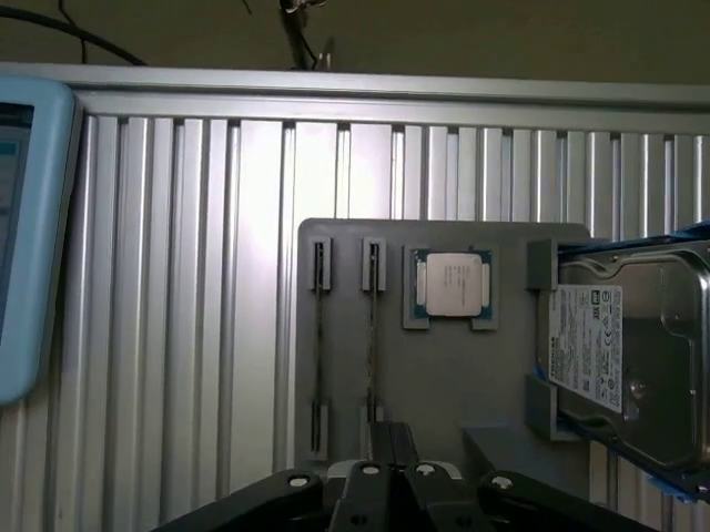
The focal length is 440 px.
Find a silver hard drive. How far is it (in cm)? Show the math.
Location: (625, 349)
Edge pixels: (624, 248), (624, 454)
Span in pixels = 454 − 248 = 206 px
True span ≈ 10.0 cm
Depth = focal length × true span / span in pixels = 440 × 10.0 / 206 = 21.4 cm
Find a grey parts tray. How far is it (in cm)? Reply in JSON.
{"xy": [452, 374], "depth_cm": 30.4}
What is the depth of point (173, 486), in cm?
30.2
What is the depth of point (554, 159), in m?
0.318
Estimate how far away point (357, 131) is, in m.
0.316
